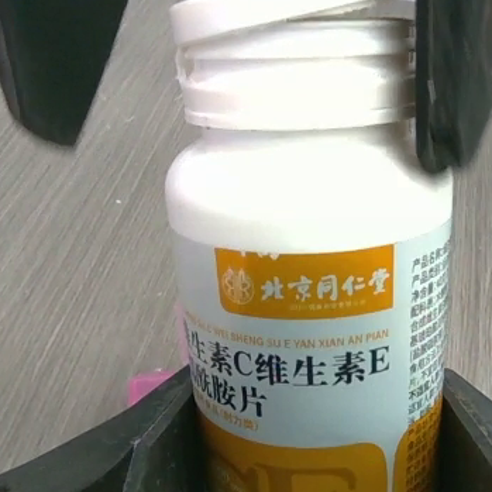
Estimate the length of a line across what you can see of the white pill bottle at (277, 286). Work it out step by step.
Real span ≈ 4.5 cm
Edges: (179, 299), (447, 266)
Span in the image = √((447 - 179)² + (299 - 266)²) = 270 px
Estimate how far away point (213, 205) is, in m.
0.090
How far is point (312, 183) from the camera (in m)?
0.087
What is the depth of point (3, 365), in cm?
34.7
